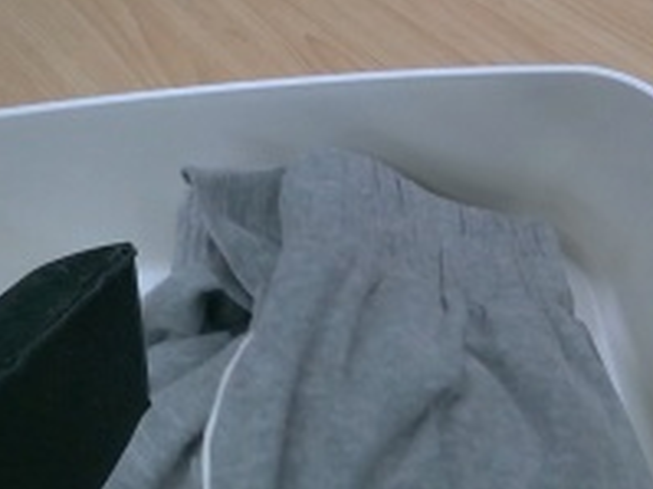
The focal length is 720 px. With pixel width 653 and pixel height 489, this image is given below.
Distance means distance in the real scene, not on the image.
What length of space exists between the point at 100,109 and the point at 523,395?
0.166 m

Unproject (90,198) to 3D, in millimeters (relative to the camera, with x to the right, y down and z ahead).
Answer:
(-87, -17, 275)

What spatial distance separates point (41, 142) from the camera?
0.814 ft

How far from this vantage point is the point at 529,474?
218 millimetres

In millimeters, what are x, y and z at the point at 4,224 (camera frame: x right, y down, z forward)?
(-116, -7, 273)

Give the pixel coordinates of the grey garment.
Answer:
(411, 405)

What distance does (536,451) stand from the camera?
0.222 meters

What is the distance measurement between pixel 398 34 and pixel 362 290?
0.208m

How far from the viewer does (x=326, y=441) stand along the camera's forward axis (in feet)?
0.631

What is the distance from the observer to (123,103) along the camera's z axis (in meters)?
0.237

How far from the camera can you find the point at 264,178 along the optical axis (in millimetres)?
234

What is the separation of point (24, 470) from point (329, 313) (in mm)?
138

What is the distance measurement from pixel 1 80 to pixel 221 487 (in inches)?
11.03

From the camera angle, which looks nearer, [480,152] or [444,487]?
[444,487]

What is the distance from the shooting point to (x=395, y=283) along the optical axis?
0.217 m

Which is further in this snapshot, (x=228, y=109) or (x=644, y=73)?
(x=644, y=73)

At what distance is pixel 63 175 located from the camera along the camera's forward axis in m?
0.263

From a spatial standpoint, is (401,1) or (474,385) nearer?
(474,385)
